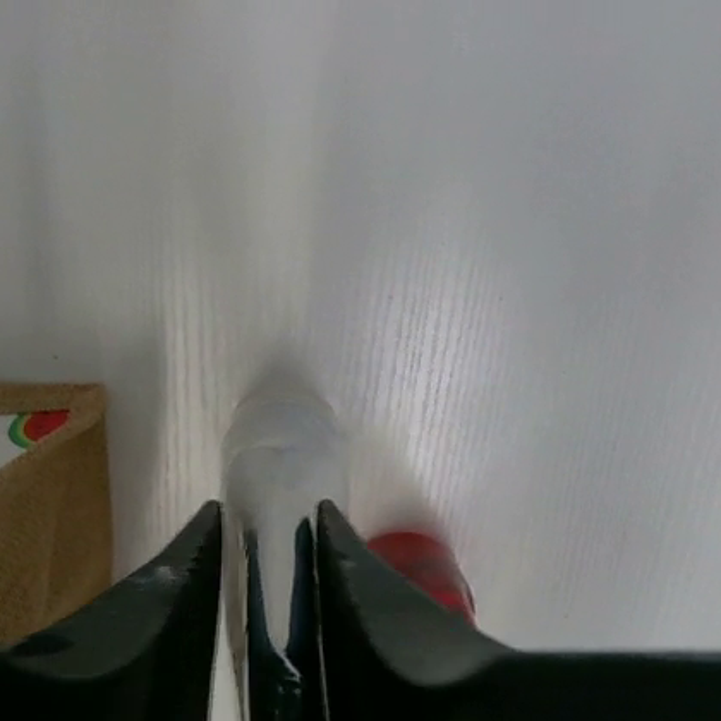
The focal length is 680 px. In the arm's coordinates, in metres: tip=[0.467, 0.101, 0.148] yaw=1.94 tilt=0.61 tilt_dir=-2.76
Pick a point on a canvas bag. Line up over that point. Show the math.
Canvas bag: at (19, 557)
Spot straight below the gripper: (275, 385)
Gap right in the image ≈ -0.074 m
Gap up in the image ≈ -0.034 m
Image right, in the arm's axes = (cos(yaw), sin(yaw)) = (cos(1.94), sin(1.94)) = (-0.361, 0.933)
Image up, in the arm's axes = (-sin(yaw), cos(yaw)) = (-0.933, -0.361)
Move = gap right * image right + gap up * image up = -0.074 * (-0.361, 0.933) + (-0.034) * (-0.933, -0.361) = (0.058, -0.057) m
New position = tip + move = (0.467, 0.101) + (0.058, -0.057) = (0.525, 0.044) m
Length of the move = sqrt(0.058^2 + (-0.057)^2) = 0.081 m
Lined up already (within 0.02 m)? 0.081 >= 0.02, so no
